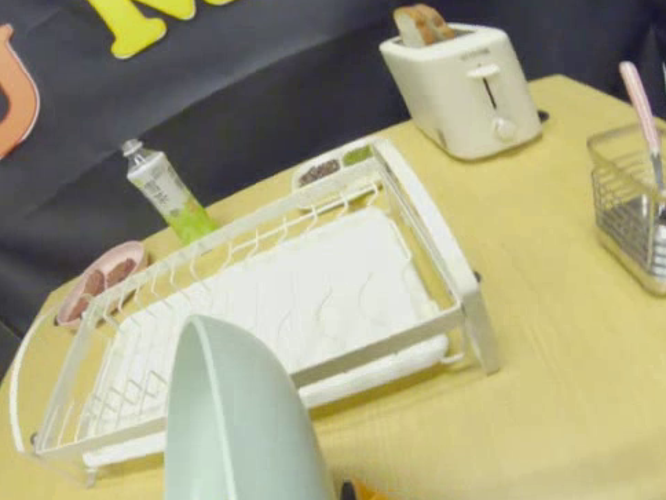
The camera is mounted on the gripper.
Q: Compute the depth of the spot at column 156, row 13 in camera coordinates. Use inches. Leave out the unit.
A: 24.9
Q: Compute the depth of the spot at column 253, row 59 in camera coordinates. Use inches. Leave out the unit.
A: 28.1
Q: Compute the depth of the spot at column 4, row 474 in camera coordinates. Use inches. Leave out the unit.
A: 16.3
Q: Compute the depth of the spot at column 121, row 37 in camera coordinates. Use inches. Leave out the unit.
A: 25.5
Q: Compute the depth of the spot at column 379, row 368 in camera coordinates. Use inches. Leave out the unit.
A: 11.6
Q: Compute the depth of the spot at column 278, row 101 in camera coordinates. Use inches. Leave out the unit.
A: 30.1
